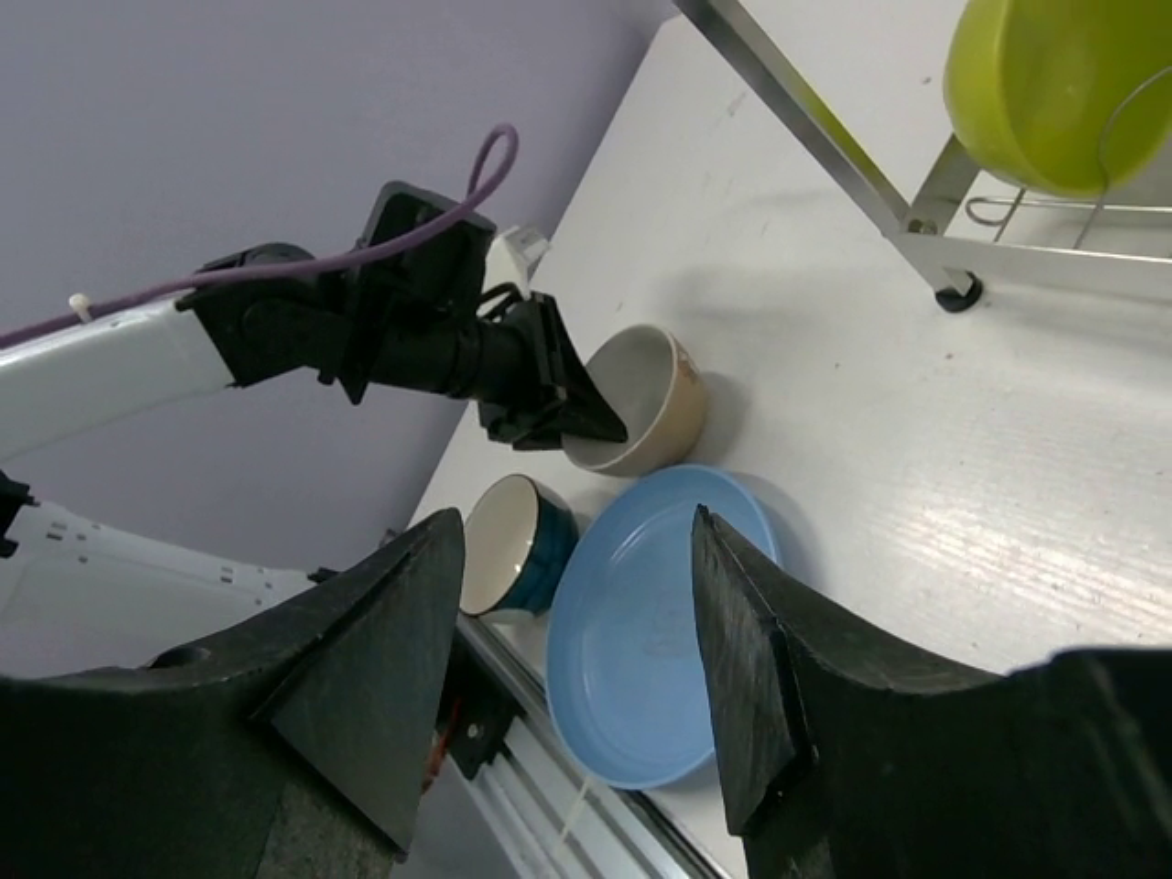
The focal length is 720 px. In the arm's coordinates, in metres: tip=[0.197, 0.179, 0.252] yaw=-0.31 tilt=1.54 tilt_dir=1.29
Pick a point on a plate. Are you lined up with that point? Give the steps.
Plate: at (625, 672)
Where the gripper would land, going straight down: (1069, 735)
Offset right in the image ≈ -0.241 m
Offset up in the image ≈ 0.084 m
Image right, in the arm's axes = (cos(yaw), sin(yaw)) = (cos(-0.31), sin(-0.31)) = (0.952, -0.305)
Image up, in the arm's axes = (-sin(yaw), cos(yaw)) = (0.305, 0.952)
Move = offset right × image right + offset up × image up = -0.241 × (0.952, -0.305) + 0.084 × (0.305, 0.952) = (-0.204, 0.153) m
Goal = tip + move = (0.197, 0.179) + (-0.204, 0.153) = (-0.007, 0.332) m
Distance to move = √((-0.204)² + 0.153²) = 0.255 m
Lined up (within 0.02 m)? 0.255 ≥ 0.02, so no
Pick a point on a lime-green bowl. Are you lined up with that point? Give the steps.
Lime-green bowl: at (1039, 72)
Where the gripper would land, going straight down: (1069, 735)
Offset right in the image ≈ 0.111 m (measured parallel to the ground, though from here the point appears left of the landing spot)
Offset up in the image ≈ 0.229 m
Image right, in the arm's axes = (cos(yaw), sin(yaw)) = (cos(-0.31), sin(-0.31)) = (0.952, -0.305)
Image up, in the arm's axes = (-sin(yaw), cos(yaw)) = (0.305, 0.952)
Move = offset right × image right + offset up × image up = 0.111 × (0.952, -0.305) + 0.229 × (0.305, 0.952) = (0.176, 0.184) m
Goal = tip + move = (0.197, 0.179) + (0.176, 0.184) = (0.373, 0.363) m
Distance to move = √(0.176² + 0.184²) = 0.255 m
Lined up (within 0.02 m)? 0.255 ≥ 0.02, so no
